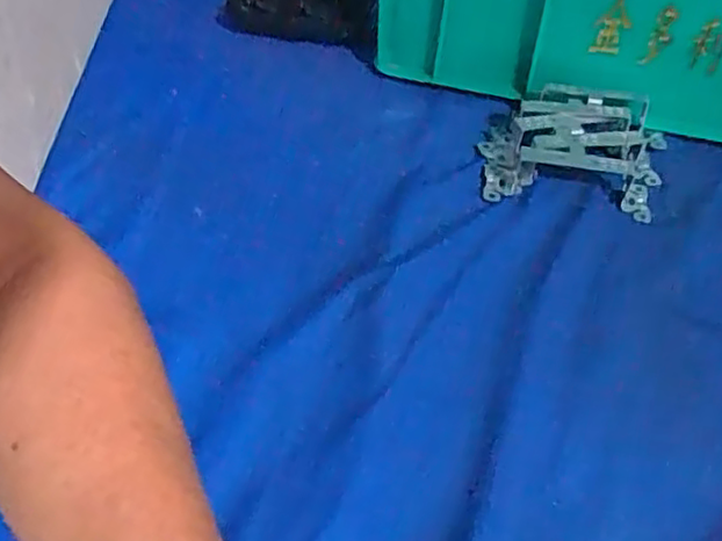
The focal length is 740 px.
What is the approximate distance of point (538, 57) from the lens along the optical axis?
52.4 cm

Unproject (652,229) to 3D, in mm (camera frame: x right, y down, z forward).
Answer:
(182, -26, 459)

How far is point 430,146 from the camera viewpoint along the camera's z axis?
0.533 meters

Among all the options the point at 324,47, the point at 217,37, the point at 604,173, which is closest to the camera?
the point at 604,173

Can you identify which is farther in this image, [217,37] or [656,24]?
[217,37]

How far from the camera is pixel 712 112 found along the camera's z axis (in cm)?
50.2

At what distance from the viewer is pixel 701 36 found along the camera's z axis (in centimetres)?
47.0

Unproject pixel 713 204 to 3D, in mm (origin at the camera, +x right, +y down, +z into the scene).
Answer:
(226, -42, 473)

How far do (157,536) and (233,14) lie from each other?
18.79 inches

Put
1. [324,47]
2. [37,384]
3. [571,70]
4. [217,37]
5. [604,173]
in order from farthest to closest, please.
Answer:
[217,37] > [324,47] > [571,70] > [604,173] > [37,384]

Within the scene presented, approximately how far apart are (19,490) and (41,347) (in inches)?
2.16

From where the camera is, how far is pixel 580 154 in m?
0.465

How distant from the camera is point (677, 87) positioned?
0.498 m

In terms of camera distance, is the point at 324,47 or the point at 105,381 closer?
the point at 105,381

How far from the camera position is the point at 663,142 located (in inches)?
20.26

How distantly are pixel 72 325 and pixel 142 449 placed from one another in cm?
6.4

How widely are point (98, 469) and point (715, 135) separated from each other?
1.480ft

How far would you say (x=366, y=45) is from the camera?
0.568 meters

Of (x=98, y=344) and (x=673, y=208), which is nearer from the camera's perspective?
(x=98, y=344)

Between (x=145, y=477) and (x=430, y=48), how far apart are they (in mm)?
379

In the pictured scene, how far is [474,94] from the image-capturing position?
1.800 ft

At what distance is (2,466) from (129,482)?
0.201 feet

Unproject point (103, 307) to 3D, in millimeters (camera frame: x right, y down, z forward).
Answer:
(-111, 16, 317)
